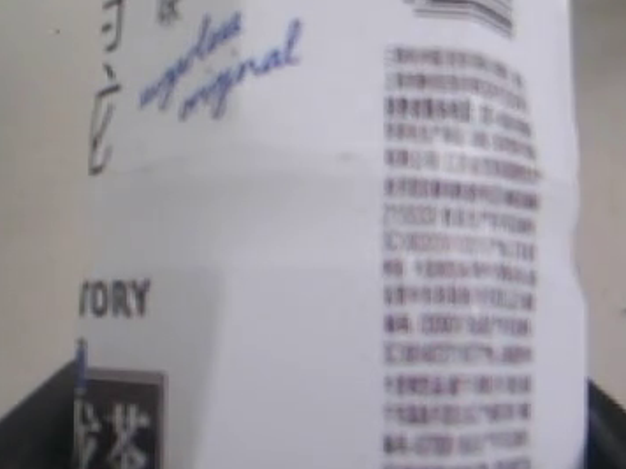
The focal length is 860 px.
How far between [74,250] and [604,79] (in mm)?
140

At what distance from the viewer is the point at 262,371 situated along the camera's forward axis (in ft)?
0.281

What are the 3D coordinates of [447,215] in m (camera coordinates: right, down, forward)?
(0.014, -0.002, 0.089)

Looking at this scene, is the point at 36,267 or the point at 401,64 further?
the point at 36,267

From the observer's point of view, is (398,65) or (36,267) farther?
(36,267)

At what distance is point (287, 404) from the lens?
85mm

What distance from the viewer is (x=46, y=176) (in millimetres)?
212

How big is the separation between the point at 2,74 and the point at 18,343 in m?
0.066

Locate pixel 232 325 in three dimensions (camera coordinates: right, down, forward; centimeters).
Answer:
(-0.8, 0.9, 8.7)

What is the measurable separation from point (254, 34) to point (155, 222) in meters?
0.023

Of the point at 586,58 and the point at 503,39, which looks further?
the point at 586,58

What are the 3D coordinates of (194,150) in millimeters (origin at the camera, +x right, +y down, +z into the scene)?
(-13, -9, 92)

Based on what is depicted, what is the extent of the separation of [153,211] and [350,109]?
2.5 cm

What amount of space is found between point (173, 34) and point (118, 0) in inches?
0.53

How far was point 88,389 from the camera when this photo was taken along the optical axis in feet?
0.322

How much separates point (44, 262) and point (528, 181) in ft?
0.492

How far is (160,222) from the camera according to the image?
0.308 feet

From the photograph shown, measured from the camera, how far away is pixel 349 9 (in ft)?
0.295

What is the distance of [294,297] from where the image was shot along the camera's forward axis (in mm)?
86

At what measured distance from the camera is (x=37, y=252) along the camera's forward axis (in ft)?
0.705

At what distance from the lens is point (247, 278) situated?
0.087 m
